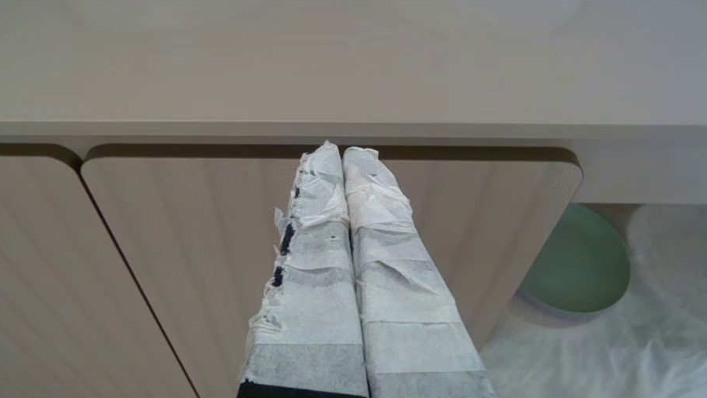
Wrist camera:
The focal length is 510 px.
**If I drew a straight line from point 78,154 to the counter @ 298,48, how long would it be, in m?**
Around 0.201 m.

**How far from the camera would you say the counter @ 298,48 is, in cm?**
Looks like 42.9 cm.

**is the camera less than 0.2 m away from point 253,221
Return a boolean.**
false

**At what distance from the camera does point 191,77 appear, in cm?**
Around 40.0 cm.

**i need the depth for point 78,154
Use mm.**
393 mm, roughly.

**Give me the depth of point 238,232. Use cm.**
The depth is 46.5 cm.

